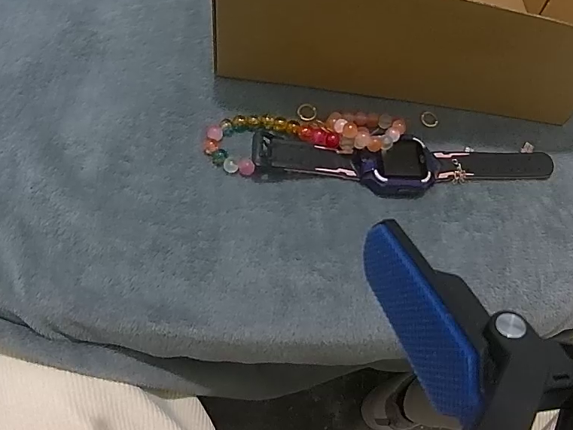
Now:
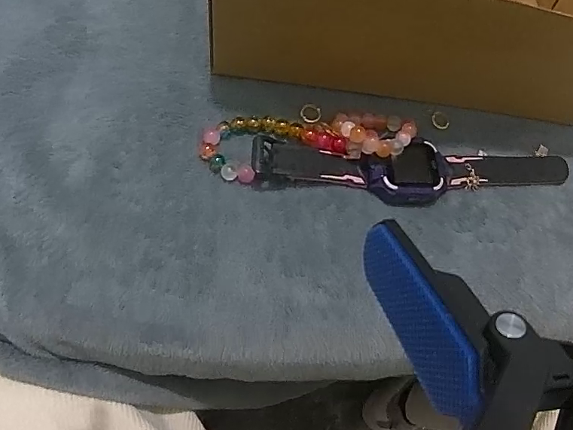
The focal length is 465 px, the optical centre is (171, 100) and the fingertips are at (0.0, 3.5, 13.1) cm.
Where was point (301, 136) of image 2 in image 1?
[298, 133]
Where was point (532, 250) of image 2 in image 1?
[519, 241]
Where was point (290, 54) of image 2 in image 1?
[288, 57]
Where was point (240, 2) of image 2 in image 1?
[241, 9]
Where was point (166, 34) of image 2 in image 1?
[172, 38]
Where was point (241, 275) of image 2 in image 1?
[242, 260]
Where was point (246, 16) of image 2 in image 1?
[247, 21]
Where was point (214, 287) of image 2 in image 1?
[217, 271]
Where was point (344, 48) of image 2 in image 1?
[338, 51]
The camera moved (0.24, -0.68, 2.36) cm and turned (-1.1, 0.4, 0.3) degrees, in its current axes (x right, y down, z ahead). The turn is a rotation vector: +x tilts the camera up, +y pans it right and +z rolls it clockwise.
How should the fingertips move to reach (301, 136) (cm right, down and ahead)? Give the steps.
Same point in image 1: (298, 133)
Lens distortion: small
Without the rotation = (298, 133) rotated by (1.1, -0.4, -0.3) degrees = (295, 123)
Parallax in y = 123 - 136 = -13 px
Pixels from centre = 123 - 100 = 23 px
Depth = (focal length · move down - pixels from centre · move ahead) / parallax = (465 · (-0.68) - 23 · 2.36) / (-13) = (-316.2 - 54.28) / (-13) = -370.48 / (-13) = 28.5 cm
Right of the camera ≈ 8.2 cm
Down from the camera ≈ 2.3 cm
Offset = (right, down, depth) - fingertips = (8.2, 2.3, 28.5) - (0.0, 3.5, 13.1) = (8.2, -1.2, 15.4) cm
If I closed now, would that point be between the fingertips? no
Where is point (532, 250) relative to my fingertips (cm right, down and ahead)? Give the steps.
Same point in image 1: (519, 241)
Lens distortion: too large to triangulate
Depth by eye ≈ 22.4 cm
Right of the camera ≈ 23.6 cm
Down from the camera ≈ 9.8 cm
Offset = (right, down, depth) - fingertips = (23.6, 9.8, 22.4) - (0.0, 3.5, 13.1) = (23.6, 6.3, 9.3) cm
If I closed now, would that point be between the fingertips? no
